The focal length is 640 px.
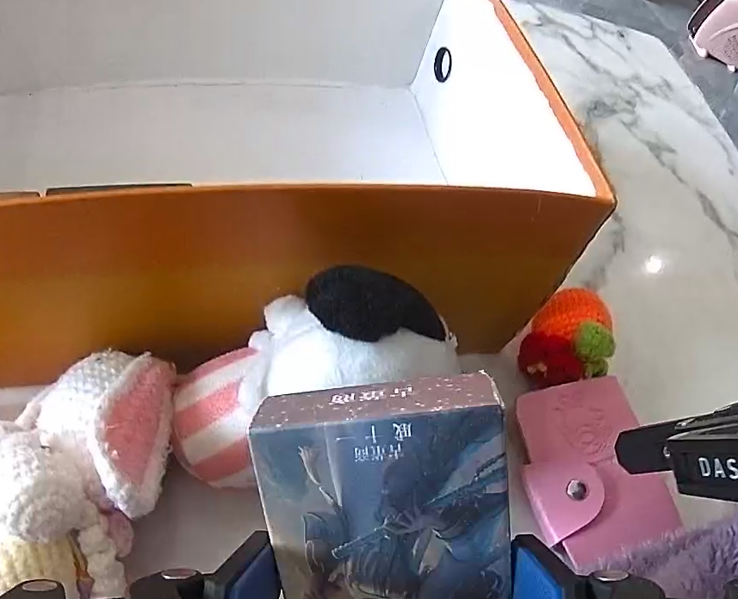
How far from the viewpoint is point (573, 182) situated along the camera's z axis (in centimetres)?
21.8

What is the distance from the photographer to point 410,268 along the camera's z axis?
0.21 meters

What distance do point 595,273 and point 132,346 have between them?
22.8 centimetres

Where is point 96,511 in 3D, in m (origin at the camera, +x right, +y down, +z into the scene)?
(-0.081, 0.059, 0.170)

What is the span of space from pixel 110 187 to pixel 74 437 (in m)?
0.16

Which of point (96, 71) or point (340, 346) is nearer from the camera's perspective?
point (340, 346)

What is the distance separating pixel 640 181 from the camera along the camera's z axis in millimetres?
379

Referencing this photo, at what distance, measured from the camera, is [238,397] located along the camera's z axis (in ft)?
0.64

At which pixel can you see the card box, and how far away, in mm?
(387, 541), 118 mm

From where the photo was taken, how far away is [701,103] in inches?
18.64

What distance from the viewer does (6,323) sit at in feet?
0.64

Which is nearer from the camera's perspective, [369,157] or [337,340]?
[337,340]

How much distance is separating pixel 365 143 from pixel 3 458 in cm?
24.4

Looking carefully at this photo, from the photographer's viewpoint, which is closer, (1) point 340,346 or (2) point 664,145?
(1) point 340,346

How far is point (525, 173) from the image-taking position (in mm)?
254

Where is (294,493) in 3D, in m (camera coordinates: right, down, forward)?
(-0.015, 0.037, 0.118)

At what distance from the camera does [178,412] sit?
0.20 m

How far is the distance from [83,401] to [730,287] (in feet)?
1.14

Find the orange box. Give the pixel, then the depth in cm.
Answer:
(191, 274), 19.4 cm
